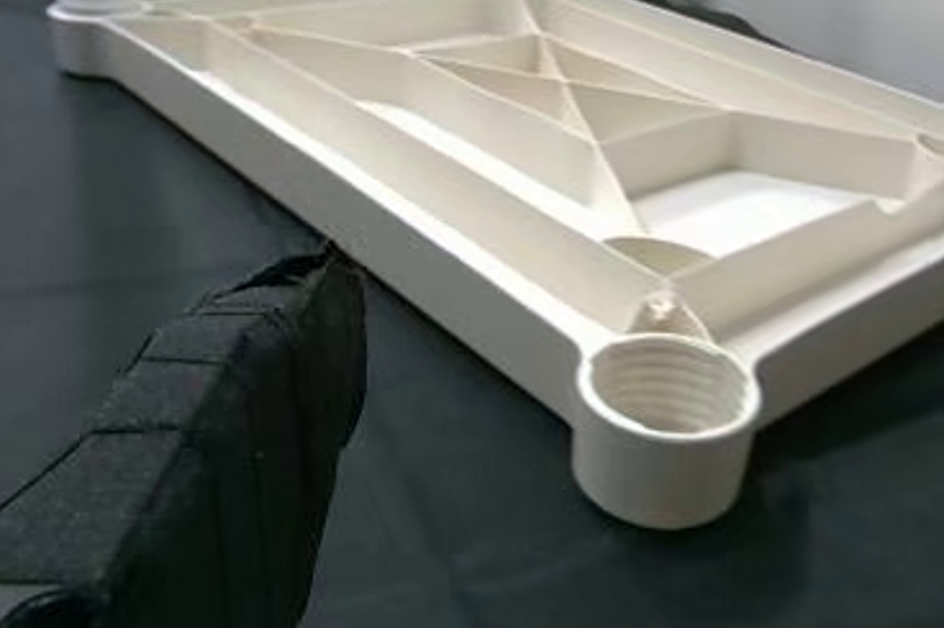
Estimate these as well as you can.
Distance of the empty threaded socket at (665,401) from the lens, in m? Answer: Depth: 0.305 m.
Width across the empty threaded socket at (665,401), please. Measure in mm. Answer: I'd put it at 51 mm.
